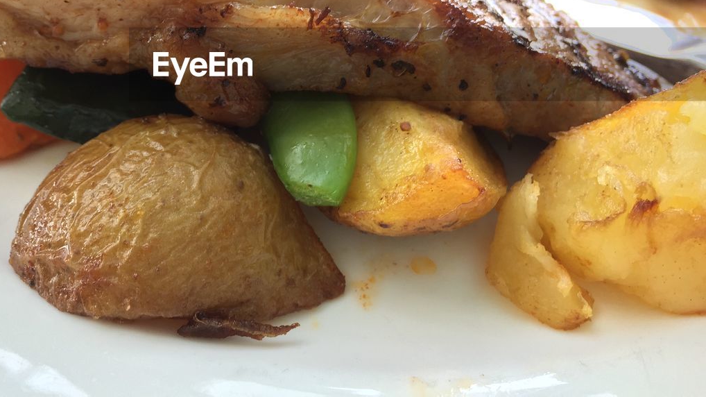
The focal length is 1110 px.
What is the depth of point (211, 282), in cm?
17.1
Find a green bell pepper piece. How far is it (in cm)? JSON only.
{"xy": [313, 145], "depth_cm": 18.3}
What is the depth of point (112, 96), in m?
0.200
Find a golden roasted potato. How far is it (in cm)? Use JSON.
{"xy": [170, 230], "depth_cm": 17.0}
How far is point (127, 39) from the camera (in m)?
0.187
